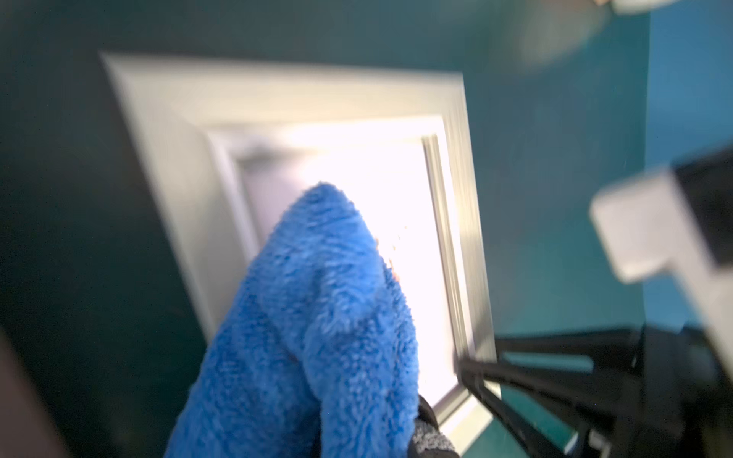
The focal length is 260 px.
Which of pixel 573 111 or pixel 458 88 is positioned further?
pixel 573 111

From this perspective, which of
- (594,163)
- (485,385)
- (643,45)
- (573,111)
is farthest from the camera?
(643,45)

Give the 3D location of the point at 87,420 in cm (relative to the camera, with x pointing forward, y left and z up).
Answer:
(8.0, 8.7, -5.4)

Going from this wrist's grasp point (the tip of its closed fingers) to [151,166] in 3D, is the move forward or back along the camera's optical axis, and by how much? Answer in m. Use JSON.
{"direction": "back", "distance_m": 0.018}

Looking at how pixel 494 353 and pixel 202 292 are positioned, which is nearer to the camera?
pixel 202 292

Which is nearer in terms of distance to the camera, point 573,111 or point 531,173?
point 531,173

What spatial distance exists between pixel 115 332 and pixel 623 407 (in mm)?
184

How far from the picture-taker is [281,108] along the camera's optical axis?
96 mm

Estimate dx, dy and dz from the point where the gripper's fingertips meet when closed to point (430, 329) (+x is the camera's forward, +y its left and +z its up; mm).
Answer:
(59, -40, -2)

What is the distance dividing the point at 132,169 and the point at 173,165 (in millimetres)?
15

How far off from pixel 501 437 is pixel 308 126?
0.263 metres

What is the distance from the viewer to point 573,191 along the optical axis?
10.14 inches

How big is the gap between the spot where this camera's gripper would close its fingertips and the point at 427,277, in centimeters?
7.2

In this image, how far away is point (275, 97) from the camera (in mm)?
95

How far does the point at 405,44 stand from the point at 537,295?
220 mm

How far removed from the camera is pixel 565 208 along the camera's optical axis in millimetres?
251

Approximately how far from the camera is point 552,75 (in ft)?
0.722

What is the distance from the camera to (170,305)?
90 mm

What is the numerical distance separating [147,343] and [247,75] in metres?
0.093

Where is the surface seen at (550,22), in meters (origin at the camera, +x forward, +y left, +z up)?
(0.212, -0.155, 0.167)

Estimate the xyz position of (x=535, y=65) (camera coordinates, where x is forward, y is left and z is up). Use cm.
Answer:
(20.5, -13.8, 12.9)

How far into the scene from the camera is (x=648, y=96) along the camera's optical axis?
35.8cm

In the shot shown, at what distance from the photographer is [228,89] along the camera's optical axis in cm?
8.7

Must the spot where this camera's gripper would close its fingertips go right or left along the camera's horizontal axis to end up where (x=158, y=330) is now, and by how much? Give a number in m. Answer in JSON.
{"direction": "left", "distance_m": 0.071}

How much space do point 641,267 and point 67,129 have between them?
186 millimetres

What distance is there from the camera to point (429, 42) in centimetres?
14.5

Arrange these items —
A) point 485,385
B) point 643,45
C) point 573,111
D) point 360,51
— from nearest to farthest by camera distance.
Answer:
1. point 360,51
2. point 485,385
3. point 573,111
4. point 643,45
